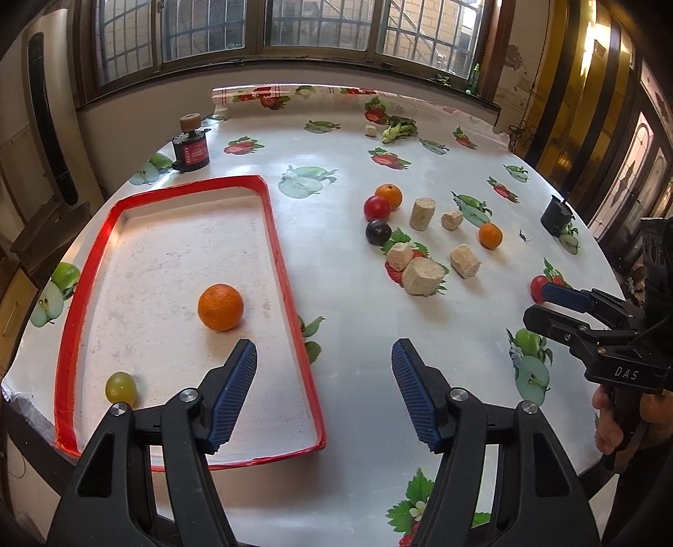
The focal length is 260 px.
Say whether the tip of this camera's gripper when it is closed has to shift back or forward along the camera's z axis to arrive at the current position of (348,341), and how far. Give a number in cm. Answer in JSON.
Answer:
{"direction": "forward", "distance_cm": 7.2}

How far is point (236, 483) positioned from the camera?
12.4cm

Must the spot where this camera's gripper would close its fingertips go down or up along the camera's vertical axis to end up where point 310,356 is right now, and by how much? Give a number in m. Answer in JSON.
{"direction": "down", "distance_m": 0.027}

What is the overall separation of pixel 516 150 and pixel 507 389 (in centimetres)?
164.1

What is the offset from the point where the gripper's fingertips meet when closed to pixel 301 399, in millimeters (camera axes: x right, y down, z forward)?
(-15, 52, 38)

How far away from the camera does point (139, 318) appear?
187 mm

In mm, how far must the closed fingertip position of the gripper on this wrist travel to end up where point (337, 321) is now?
84

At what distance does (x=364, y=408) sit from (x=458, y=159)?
0.56 m

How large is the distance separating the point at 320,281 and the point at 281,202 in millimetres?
133

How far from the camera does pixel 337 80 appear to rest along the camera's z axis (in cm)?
105.4

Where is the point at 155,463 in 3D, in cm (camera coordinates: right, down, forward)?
(-11.6, 13.0, 11.5)

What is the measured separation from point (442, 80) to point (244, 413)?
156.2cm

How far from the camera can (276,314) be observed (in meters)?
0.21

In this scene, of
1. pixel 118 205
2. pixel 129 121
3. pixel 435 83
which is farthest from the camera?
pixel 129 121

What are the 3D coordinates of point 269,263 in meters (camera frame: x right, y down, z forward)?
(-0.051, -0.012, 0.245)

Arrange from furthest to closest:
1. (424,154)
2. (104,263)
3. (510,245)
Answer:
(424,154)
(510,245)
(104,263)

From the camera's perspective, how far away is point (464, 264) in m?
0.25

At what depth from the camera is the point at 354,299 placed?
229mm

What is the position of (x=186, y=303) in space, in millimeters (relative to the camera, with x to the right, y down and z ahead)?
(-120, 24, 204)

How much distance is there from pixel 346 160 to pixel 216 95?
0.36m

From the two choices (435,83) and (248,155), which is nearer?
(248,155)

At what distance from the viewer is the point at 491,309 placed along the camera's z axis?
23.4 centimetres

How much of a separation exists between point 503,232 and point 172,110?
1700mm

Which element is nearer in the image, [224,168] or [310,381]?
[310,381]

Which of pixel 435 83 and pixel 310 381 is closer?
pixel 310 381

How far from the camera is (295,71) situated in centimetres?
101.8

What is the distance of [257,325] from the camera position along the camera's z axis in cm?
20.1
